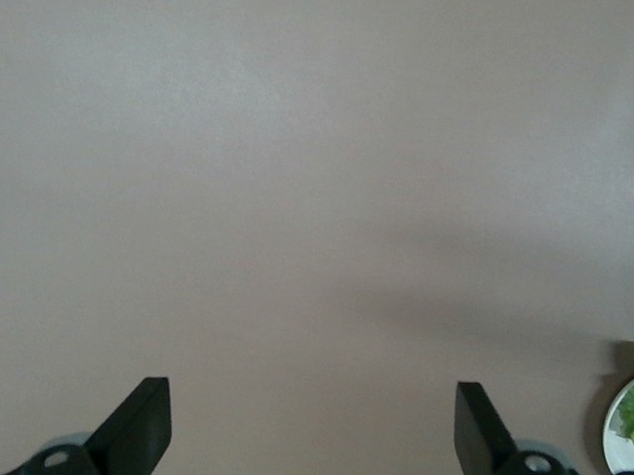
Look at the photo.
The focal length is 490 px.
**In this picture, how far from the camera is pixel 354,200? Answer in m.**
about 0.593m

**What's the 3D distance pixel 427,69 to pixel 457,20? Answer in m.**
about 0.066m

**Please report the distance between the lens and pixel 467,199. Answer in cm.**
about 58.6cm

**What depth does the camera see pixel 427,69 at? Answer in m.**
about 0.565m

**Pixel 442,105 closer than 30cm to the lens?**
no

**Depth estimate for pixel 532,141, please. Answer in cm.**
about 57.2cm

